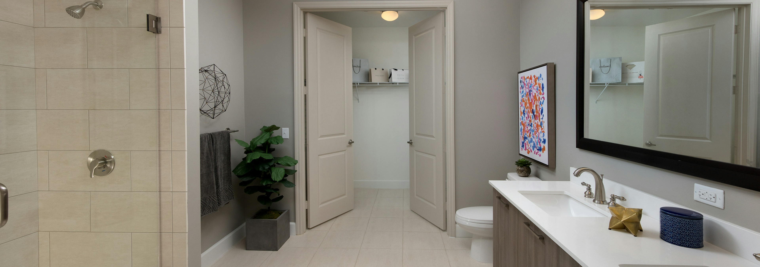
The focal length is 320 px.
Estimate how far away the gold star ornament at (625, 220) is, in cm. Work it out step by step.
Edge pixels: (608, 228), (642, 228)
Real size ≈ 12.6 cm
Size in the image = 642 − 608 = 34 px
Depth = focal length × real size / size in the image = 320 × 12.6 / 34 = 118.6 cm
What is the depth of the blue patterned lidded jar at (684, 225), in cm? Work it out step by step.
Edge pixels: (660, 227), (703, 227)
Real size ≈ 14.3 cm
Size in the image = 703 − 660 = 43 px
Depth = focal length × real size / size in the image = 320 × 14.3 / 43 = 106.4 cm
